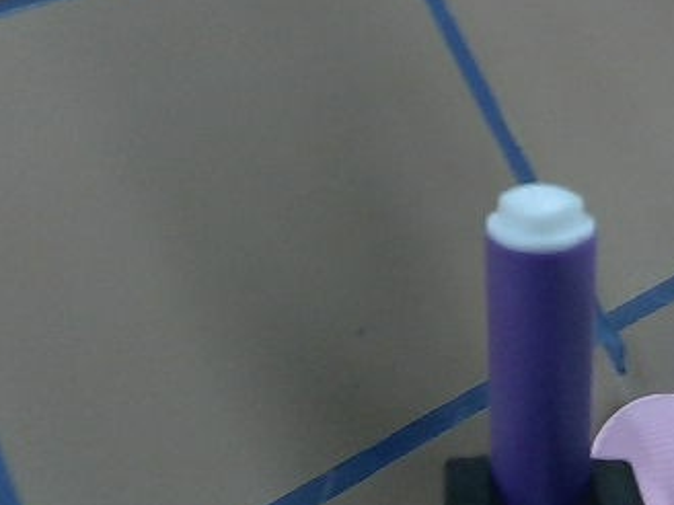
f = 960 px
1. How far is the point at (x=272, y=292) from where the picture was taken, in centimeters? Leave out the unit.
40.9
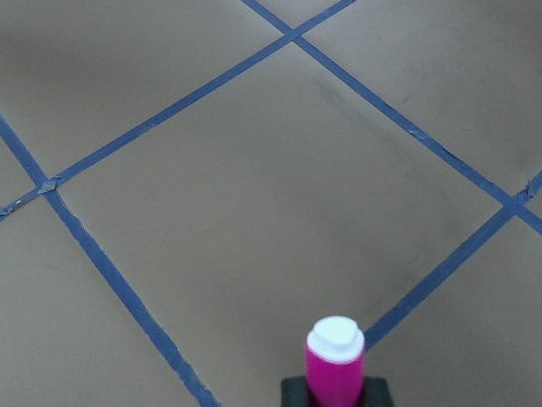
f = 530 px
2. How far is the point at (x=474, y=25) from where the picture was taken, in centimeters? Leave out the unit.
47.1
